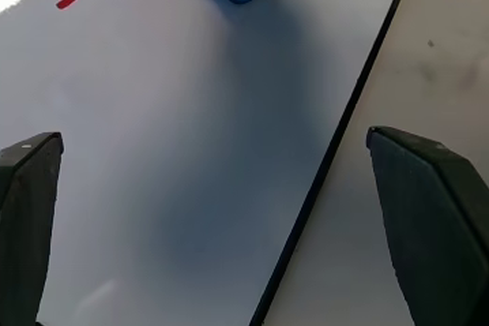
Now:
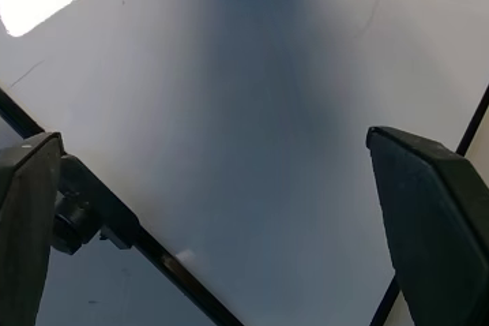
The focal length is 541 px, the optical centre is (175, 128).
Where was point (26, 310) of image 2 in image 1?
on the gripper
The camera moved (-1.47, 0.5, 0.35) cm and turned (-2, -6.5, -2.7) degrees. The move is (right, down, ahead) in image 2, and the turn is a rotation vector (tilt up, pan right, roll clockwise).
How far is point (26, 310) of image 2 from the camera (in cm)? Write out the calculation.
Same point in image 1: it moves with the camera, so can't triangulate
Estimated depth: about 9.3 cm
